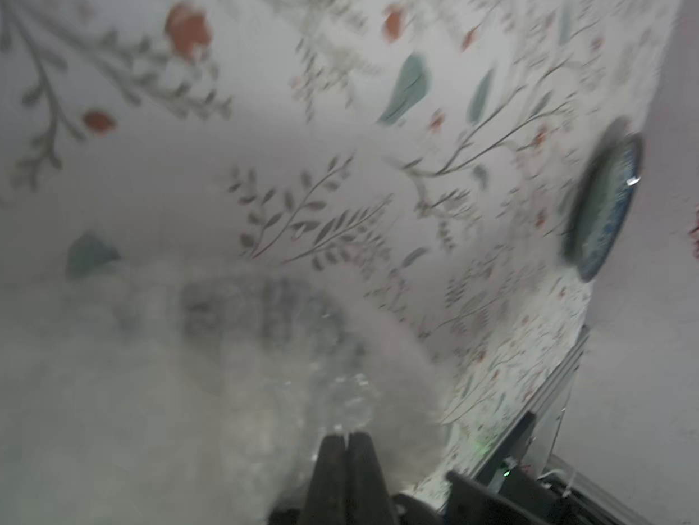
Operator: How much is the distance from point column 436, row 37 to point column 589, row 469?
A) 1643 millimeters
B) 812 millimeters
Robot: B
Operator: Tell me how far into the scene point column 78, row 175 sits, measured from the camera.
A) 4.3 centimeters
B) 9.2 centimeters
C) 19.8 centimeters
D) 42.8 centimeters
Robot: B
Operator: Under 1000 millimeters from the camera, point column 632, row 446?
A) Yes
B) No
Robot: A
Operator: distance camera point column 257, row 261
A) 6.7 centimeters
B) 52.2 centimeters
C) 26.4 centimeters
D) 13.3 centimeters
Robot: D
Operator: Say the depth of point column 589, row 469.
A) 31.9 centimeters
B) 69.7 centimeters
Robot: B
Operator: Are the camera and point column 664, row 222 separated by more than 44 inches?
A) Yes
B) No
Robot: B
